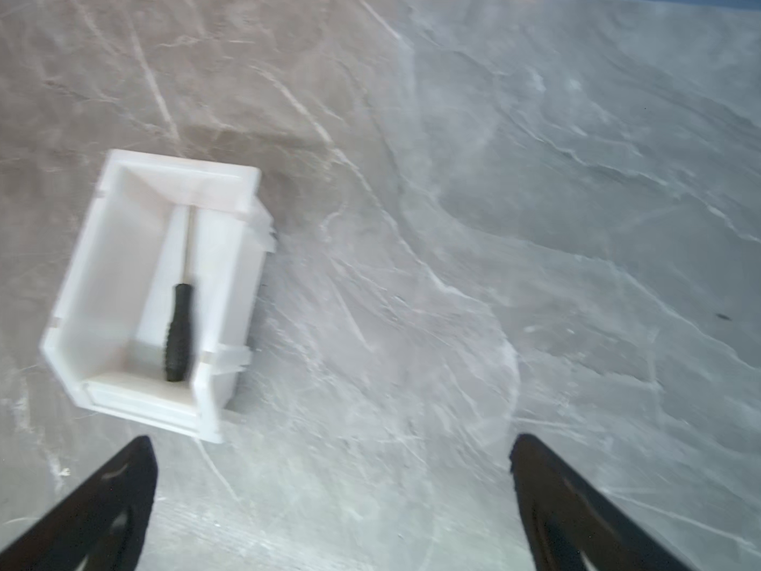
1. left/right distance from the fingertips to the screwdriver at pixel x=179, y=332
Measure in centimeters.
13.4 left
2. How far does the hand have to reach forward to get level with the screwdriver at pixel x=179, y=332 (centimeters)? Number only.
17.9
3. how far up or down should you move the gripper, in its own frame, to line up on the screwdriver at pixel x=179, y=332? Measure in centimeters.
10.1 down
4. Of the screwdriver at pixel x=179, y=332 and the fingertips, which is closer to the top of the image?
the screwdriver at pixel x=179, y=332
